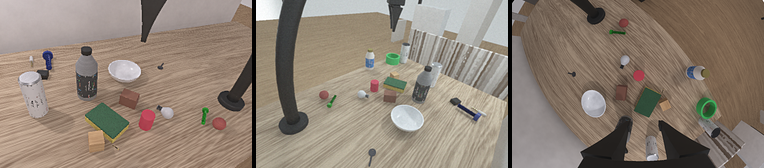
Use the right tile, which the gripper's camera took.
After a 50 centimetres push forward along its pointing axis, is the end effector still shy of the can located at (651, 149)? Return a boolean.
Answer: false
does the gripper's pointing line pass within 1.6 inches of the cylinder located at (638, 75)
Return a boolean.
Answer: false
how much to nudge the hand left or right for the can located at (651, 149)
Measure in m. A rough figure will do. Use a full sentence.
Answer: Taken left-right from the claw, the can located at (651, 149) is located 0.03 metres to the right.
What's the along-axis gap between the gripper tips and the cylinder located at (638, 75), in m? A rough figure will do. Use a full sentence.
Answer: Looking down the gripper's axis, the fingertips are behind the cylinder located at (638, 75) by 0.24 metres.
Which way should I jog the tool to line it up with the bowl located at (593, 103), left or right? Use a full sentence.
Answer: Aligning the TCP with the bowl located at (593, 103) requires a shift to the left.
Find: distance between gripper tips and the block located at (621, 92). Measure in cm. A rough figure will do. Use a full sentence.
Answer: The block located at (621, 92) lies roughly 26 centimetres from the fingertips.
